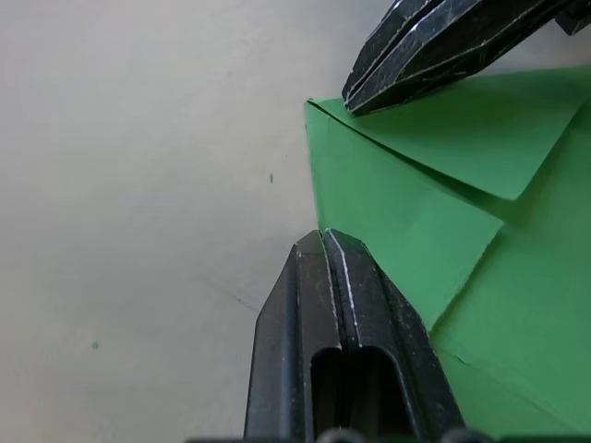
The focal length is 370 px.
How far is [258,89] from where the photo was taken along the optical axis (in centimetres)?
12.1

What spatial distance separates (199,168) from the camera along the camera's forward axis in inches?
4.29

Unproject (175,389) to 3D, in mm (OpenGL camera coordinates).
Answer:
(-28, -39, -83)

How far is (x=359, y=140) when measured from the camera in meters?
0.112

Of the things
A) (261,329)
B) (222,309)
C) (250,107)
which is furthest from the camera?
(250,107)

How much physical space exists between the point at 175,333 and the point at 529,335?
8.5 centimetres

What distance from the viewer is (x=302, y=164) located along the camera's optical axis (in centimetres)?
11.2

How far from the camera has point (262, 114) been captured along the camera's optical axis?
117 mm

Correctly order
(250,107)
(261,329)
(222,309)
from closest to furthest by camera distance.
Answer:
(261,329), (222,309), (250,107)

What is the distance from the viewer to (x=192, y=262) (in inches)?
3.80

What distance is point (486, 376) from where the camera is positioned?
82 mm

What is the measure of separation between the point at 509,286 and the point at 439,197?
0.095 feet

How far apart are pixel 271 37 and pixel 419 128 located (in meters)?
0.062

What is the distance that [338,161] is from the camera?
4.22 inches

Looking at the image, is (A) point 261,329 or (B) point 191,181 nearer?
(A) point 261,329

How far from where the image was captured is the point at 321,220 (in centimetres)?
10.0

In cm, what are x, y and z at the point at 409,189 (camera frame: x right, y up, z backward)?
(3.2, 0.9, -10.3)

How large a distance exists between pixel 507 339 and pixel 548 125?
0.211ft

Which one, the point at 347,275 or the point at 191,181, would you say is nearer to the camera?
the point at 347,275

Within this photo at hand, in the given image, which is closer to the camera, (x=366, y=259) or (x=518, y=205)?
(x=366, y=259)

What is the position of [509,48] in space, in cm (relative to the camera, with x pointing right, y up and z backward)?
(6.1, 4.9, -10.2)

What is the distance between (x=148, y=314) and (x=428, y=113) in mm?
102

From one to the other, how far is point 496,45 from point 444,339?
0.259ft
